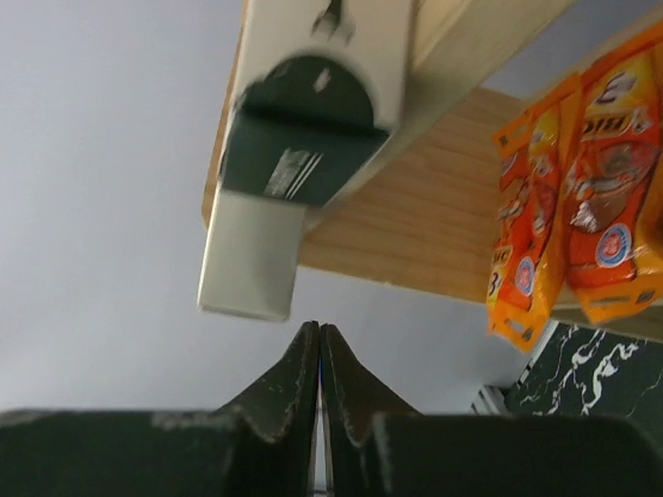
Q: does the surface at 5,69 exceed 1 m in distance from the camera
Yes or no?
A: No.
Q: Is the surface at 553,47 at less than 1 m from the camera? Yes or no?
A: Yes.
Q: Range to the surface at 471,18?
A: Approx. 0.077 m.
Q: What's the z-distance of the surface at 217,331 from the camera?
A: Approx. 0.670 m.
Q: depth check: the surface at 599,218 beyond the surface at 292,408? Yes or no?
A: Yes.
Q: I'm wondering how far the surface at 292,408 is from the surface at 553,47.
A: Approx. 0.586 m.
